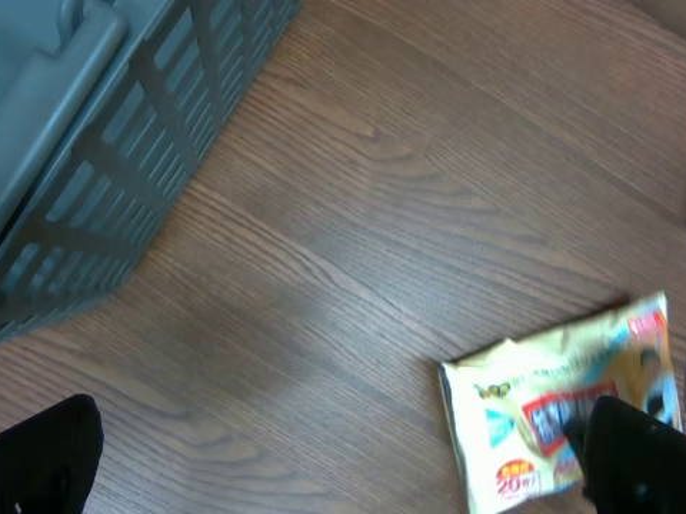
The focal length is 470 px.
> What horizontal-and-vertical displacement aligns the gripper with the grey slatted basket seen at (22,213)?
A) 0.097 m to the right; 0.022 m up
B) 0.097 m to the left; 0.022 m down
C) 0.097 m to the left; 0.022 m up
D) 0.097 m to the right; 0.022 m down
C) 0.097 m to the left; 0.022 m up
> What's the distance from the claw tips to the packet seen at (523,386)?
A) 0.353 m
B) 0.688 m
A) 0.353 m
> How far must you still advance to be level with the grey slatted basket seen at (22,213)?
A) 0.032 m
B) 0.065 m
B) 0.065 m
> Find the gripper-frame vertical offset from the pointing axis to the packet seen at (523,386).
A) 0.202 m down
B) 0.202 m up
A) 0.202 m down
